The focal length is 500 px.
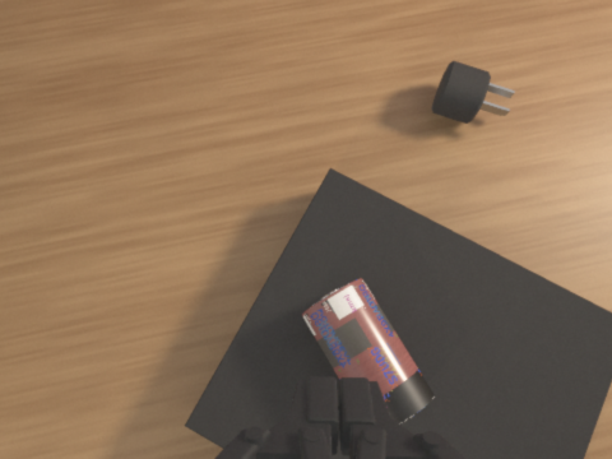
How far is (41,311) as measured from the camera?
0.925 feet

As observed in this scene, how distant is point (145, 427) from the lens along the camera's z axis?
26.8 centimetres

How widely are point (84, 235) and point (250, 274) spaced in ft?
0.327

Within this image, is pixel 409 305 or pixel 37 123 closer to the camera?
pixel 409 305

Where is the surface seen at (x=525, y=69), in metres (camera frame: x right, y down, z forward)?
(0.144, -0.105, 0.328)

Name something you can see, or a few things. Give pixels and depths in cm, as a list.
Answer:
- plug (467, 93): 28.9 cm
- box (450, 315): 25.1 cm
- battery (367, 348): 21.4 cm

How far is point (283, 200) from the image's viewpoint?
0.990 ft

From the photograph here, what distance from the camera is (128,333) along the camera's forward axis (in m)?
0.280

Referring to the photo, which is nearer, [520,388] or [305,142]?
[520,388]

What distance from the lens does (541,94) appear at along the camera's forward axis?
324 millimetres

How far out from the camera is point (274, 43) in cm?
32.8

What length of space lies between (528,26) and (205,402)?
0.311 m

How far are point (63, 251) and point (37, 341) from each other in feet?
0.167

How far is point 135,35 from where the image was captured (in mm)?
327

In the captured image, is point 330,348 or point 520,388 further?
point 520,388

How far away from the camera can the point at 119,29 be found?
328mm

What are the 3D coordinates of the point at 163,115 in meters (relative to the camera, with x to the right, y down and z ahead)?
(-0.089, -0.071, 0.314)

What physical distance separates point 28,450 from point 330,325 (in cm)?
17.9
